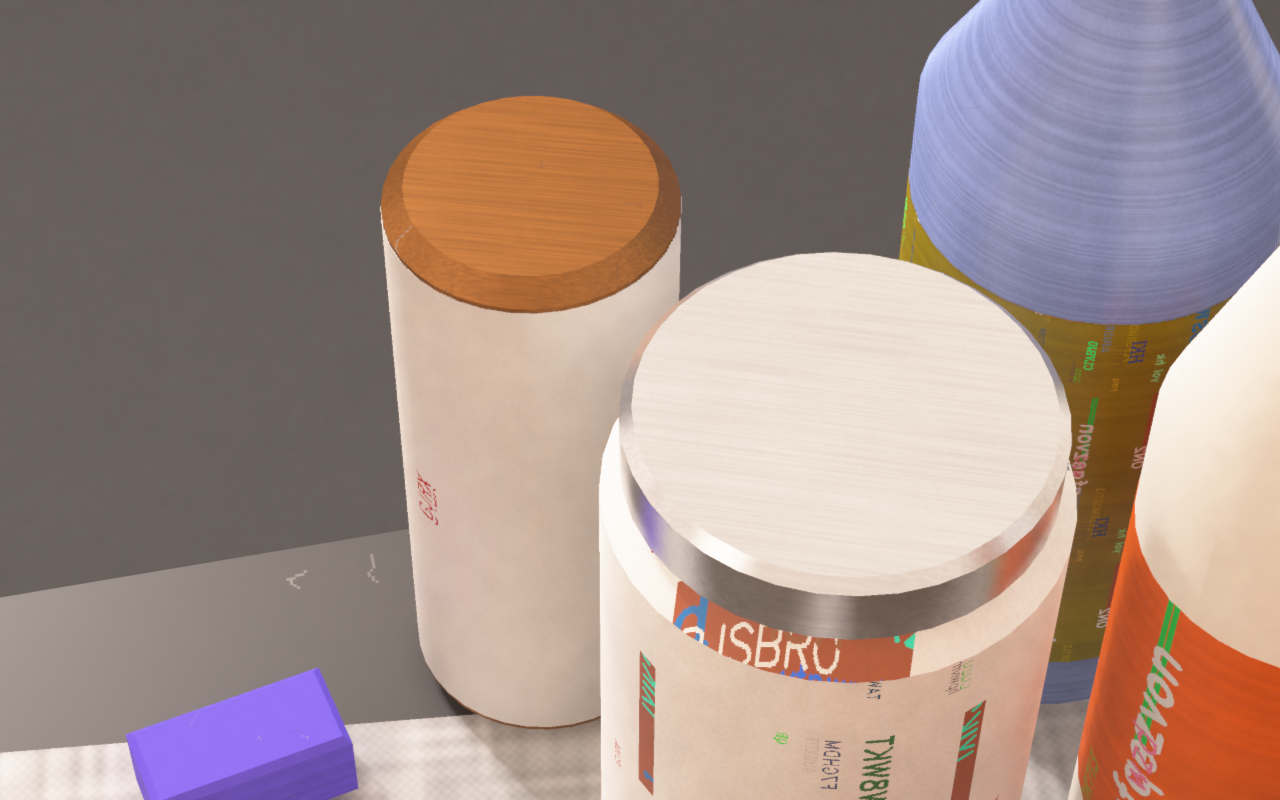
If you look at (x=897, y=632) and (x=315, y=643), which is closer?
(x=897, y=632)

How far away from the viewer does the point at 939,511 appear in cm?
42.1

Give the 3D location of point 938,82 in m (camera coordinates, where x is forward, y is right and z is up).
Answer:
(0.493, 0.053, 0.056)

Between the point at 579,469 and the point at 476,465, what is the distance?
0.019m

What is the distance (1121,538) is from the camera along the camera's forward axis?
53.7 cm

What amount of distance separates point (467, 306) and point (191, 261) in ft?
3.457

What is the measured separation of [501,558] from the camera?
20.68 inches

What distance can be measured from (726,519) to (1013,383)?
54 millimetres

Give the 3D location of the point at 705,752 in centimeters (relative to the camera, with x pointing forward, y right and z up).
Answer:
(45.1, 1.1, -5.7)

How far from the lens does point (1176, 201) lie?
0.472 m

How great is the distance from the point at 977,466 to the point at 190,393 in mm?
1055

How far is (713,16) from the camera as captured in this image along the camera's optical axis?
1639mm

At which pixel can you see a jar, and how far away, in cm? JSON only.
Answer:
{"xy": [831, 540], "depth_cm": 41.8}

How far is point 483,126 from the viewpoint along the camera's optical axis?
496mm

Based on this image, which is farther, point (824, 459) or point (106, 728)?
point (106, 728)

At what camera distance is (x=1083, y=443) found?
1.684 ft

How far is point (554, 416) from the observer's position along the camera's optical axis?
19.43 inches
